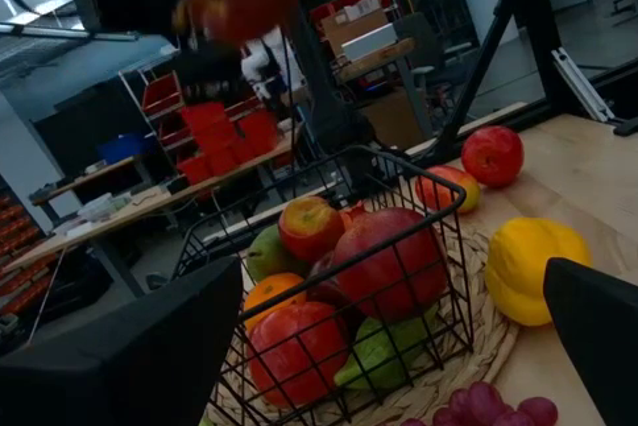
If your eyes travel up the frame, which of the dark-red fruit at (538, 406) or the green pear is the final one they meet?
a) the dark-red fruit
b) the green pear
b)
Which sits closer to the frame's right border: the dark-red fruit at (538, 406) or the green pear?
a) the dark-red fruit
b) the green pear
a)
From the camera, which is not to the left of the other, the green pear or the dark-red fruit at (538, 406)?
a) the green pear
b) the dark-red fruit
b)
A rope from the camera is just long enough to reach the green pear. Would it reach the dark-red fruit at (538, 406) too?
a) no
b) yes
b)
